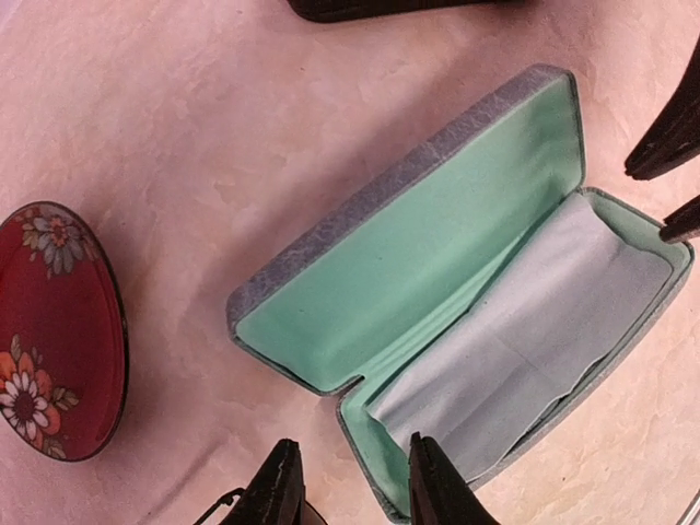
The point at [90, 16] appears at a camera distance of 20.5 centimeters.
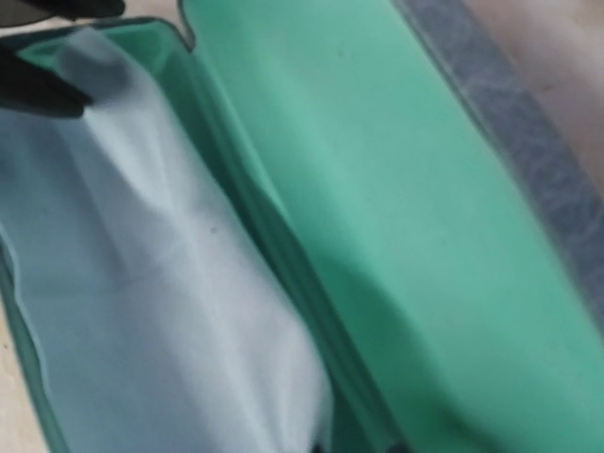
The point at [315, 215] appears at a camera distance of 11.7 centimeters.
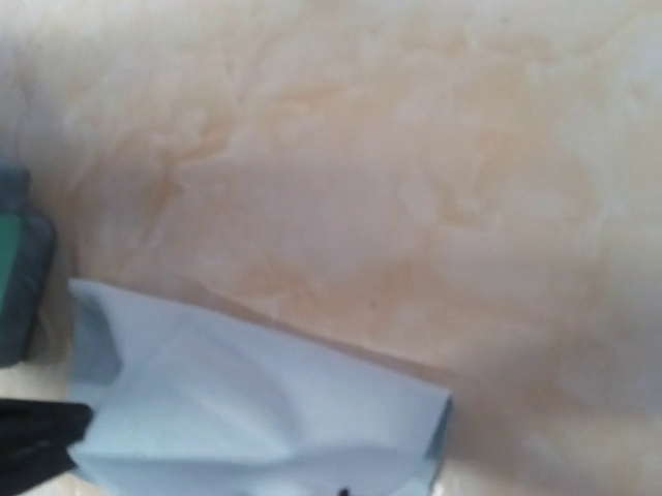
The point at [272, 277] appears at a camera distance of 14.5 centimeters.
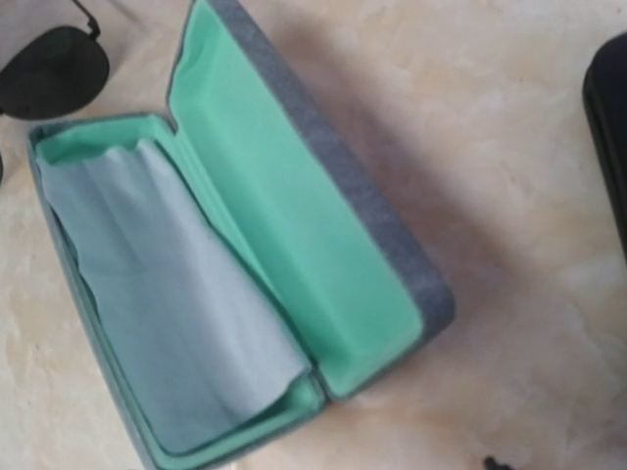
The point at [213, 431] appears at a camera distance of 16.0 centimeters.
